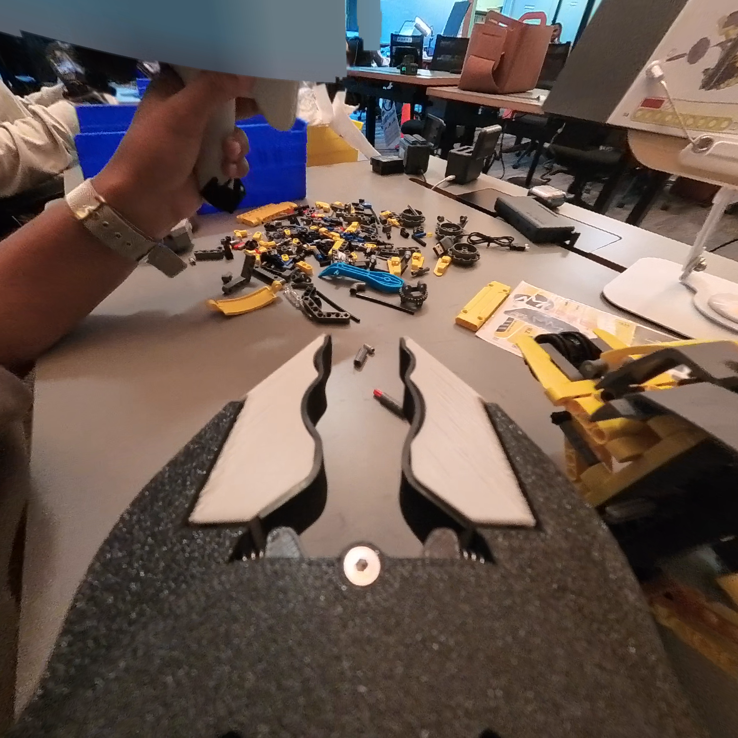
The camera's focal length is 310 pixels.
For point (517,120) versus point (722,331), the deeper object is point (517,120).
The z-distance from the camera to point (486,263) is 15.3 inches.
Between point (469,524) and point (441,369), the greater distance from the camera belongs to point (441,369).
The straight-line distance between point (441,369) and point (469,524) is 2.2 inches.
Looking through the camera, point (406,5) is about 191.7 inches away.
